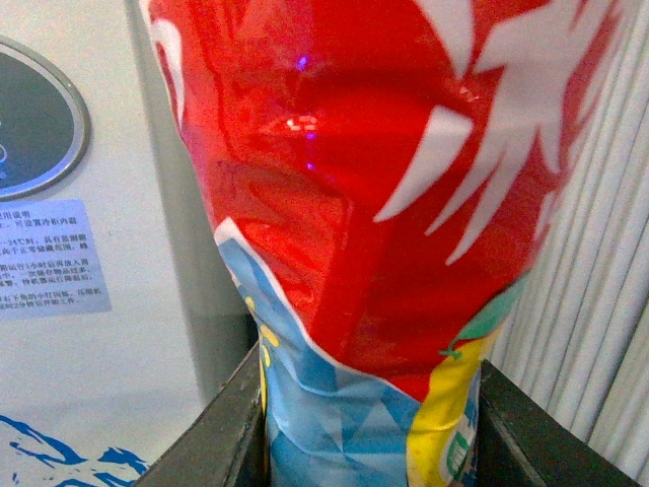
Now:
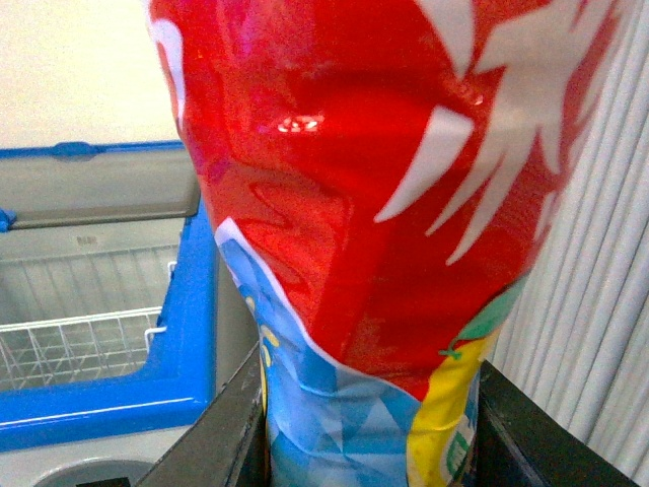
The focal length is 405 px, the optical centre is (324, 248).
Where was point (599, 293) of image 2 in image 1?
[600, 293]
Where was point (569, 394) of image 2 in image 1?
[569, 393]
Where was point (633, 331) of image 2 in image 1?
[633, 331]
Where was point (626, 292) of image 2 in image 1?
[626, 292]
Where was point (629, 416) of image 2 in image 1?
[630, 416]
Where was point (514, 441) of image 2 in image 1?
on the gripper
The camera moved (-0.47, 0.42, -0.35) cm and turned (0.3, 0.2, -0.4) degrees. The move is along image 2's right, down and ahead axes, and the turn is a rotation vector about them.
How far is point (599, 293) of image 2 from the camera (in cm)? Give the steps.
Same point in image 1: (600, 293)
Lens distortion: small
With the camera's turn undone = (600, 293) rotated by (-0.3, -0.2, 0.4) degrees = (598, 297)
Disparity in y = 297 - 293 = 4 px, too small to triangulate
Estimated depth ~ 49.8 cm
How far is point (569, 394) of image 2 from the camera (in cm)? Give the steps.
Same point in image 1: (569, 393)
Lens distortion: small
With the camera's turn undone = (569, 393) rotated by (-0.3, -0.2, 0.4) degrees = (567, 397)
Disparity in y = 397 - 394 = 3 px, too small to triangulate
Estimated depth ~ 56.8 cm
